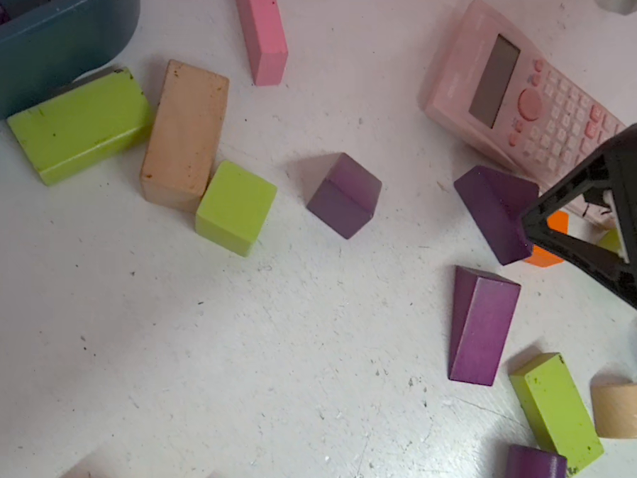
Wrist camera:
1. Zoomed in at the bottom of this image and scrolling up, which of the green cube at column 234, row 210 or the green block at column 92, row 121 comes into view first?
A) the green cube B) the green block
A) the green cube
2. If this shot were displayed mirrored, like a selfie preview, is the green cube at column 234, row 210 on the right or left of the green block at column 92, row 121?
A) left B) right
A) left
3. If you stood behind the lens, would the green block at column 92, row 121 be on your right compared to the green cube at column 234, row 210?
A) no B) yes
A) no
